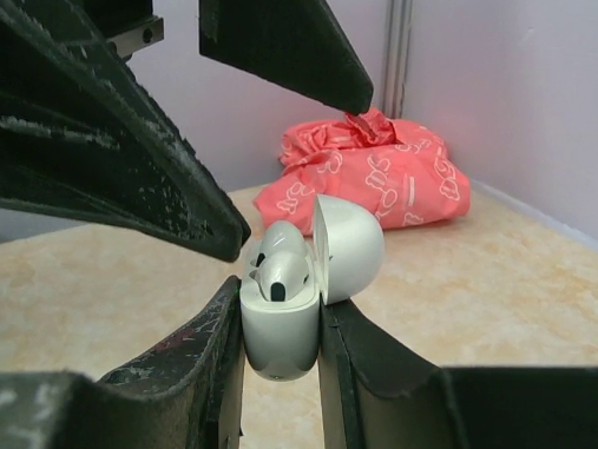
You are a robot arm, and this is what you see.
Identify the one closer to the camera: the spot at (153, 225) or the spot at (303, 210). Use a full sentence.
Of the spot at (153, 225) and the spot at (303, 210), the lower depth value goes to the spot at (153, 225).
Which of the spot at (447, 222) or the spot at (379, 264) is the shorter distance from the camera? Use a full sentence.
In the depth comparison of the spot at (447, 222) and the spot at (379, 264), the closer one is the spot at (379, 264).
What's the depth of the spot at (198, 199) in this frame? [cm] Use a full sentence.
Along the camera's viewing axis, the spot at (198, 199) is 10.3 centimetres out.
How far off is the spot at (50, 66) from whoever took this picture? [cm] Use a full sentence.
From the lens, the spot at (50, 66) is about 9.4 centimetres away.
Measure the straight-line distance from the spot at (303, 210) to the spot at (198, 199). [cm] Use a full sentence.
The direct distance between the spot at (303, 210) and the spot at (198, 199) works out to 51.5 centimetres.
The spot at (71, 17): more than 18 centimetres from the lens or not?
no
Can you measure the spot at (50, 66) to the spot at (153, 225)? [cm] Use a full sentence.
A string stretched from the spot at (50, 66) to the spot at (153, 225) would measure 4.1 centimetres.
